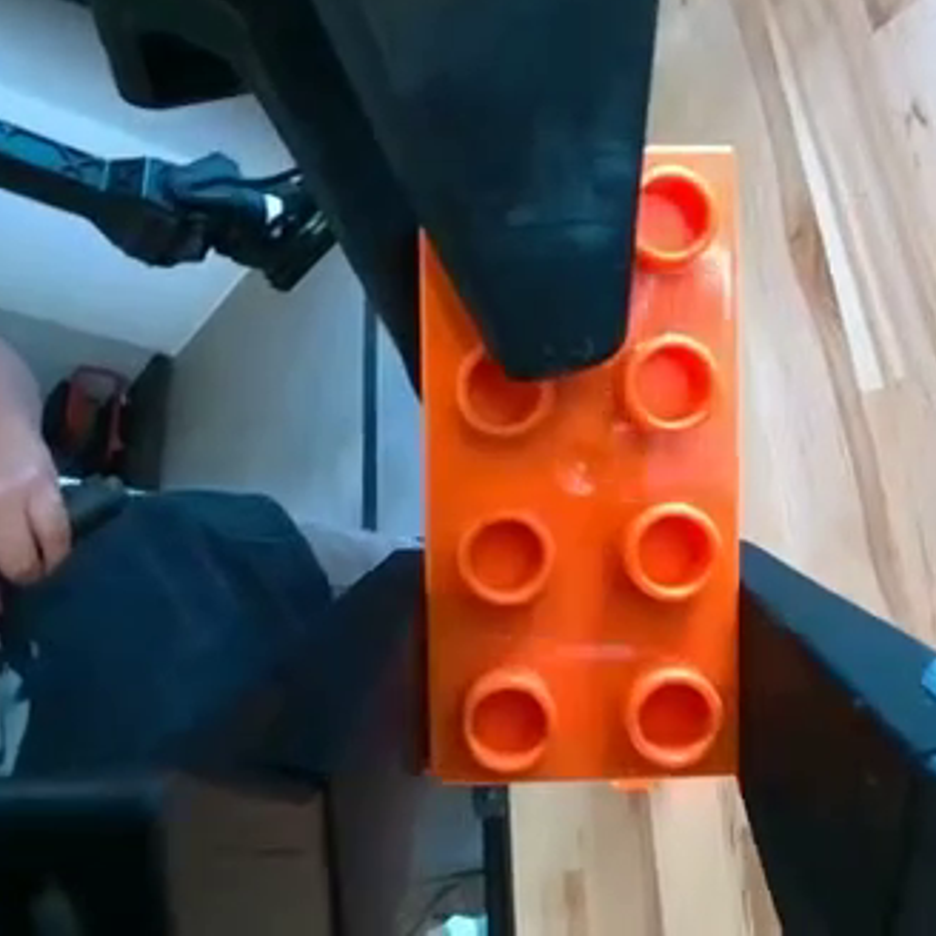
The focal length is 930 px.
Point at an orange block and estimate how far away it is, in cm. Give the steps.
Position in the image: (583, 463)
Edges: (430, 466), (738, 463)
Size in the image = √((738 - 430)² + (466 - 463)²) = 308 px
True size ≈ 3.0 cm
Distance = focal length × true size / size in the image = 930 × 3.0 / 308 = 9.1 cm
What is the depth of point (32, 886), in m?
0.036
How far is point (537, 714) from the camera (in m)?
0.090
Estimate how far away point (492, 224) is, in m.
0.081
